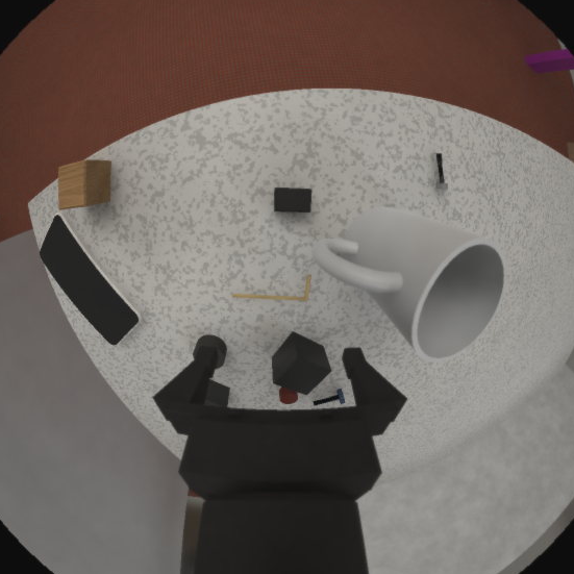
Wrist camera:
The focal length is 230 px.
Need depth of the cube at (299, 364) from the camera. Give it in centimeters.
Around 18.1 centimeters.
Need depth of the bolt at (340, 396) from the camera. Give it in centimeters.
Around 24.0 centimeters.
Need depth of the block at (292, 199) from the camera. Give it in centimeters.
Around 14.7 centimeters.
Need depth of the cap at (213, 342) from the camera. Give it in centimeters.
Around 19.8 centimeters.
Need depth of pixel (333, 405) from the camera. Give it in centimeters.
Around 27.0 centimeters.
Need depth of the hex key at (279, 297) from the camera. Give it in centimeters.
Around 19.3 centimeters.
